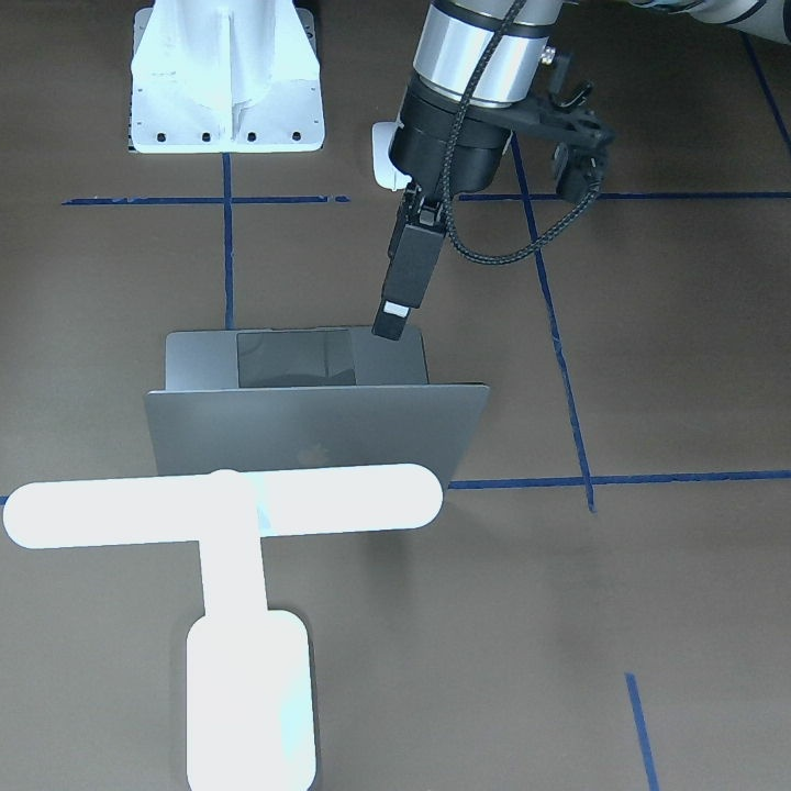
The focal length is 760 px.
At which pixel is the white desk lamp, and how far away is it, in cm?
(249, 717), 42.4 cm
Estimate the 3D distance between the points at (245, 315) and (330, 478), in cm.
46.7
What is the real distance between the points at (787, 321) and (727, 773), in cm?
55.6
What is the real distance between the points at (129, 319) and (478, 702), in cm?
57.4
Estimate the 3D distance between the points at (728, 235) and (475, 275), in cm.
36.0
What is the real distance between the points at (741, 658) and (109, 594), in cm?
65.7
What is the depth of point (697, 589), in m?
0.81
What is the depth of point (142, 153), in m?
1.02
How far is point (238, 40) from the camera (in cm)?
94.1
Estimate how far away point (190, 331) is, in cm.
91.6
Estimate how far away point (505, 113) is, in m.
0.47
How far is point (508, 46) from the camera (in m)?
0.44
